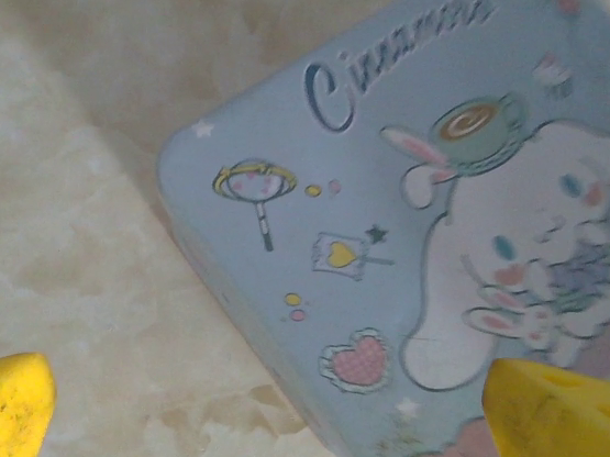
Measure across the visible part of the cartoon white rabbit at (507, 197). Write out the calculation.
Actual size ≈ 7.5 cm
Endpoints: (499, 98), (520, 336)
Size in the image = √((520 − 499)² + (336 − 98)²) = 239 px
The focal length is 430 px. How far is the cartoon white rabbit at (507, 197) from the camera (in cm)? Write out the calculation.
Distance from the camera = focal length × actual size / size in the image = 430 × 7.5 / 239 = 13.5 cm
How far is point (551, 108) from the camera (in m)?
0.14
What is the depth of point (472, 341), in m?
0.12
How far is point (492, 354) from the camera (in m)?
0.12
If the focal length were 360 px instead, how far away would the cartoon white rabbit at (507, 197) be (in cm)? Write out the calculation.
Distance from the camera = focal length × actual size / size in the image = 360 × 7.5 / 239 = 11.3 cm
